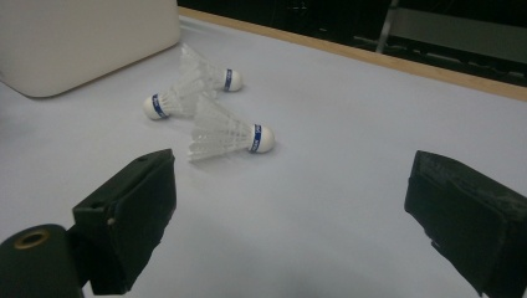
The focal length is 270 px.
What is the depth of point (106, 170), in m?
0.247
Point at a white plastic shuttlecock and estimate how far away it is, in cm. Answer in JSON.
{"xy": [174, 102], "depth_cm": 28.2}
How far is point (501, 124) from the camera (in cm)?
31.9
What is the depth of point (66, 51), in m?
0.309
